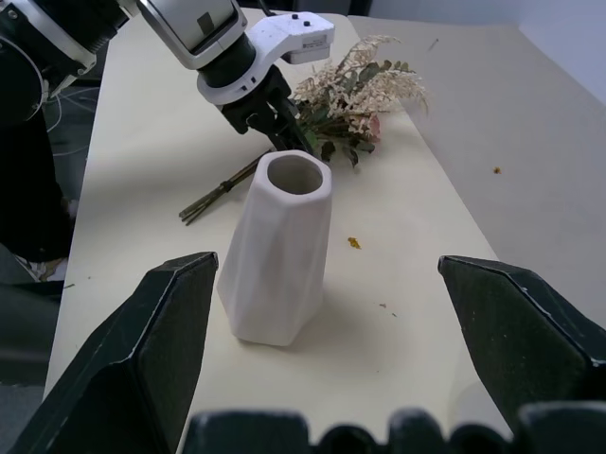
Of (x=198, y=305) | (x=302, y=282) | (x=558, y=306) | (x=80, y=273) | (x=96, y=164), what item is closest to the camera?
(x=558, y=306)

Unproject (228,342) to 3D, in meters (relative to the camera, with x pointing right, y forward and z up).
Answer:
(-0.052, 0.282, -0.088)

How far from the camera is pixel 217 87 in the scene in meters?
0.301

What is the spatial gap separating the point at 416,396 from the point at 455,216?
215 millimetres

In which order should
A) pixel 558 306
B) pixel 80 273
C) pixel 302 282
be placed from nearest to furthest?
pixel 558 306 < pixel 302 282 < pixel 80 273

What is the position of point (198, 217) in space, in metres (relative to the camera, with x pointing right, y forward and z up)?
(-0.093, 0.351, 0.009)

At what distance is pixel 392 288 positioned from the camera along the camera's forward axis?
0.342 m

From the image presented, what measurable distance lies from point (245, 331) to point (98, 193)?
19.7 centimetres

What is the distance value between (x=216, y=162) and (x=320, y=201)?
0.233 meters

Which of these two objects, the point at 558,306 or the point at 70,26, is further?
the point at 70,26

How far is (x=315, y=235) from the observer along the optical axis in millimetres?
209

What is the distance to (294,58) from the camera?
1.041 ft

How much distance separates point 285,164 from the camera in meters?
0.210

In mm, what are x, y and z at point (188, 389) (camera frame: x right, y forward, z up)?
(-23, 80, -35)

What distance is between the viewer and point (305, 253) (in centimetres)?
21.6

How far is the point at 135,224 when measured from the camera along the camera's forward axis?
13.12 inches

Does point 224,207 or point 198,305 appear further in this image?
point 224,207

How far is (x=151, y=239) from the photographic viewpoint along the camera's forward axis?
0.326 meters

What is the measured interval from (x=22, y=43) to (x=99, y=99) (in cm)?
19.3

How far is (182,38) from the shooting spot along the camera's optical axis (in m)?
0.256

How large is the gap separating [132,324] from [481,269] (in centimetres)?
7.3

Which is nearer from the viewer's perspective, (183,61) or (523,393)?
(523,393)

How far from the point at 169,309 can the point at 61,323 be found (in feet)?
0.833
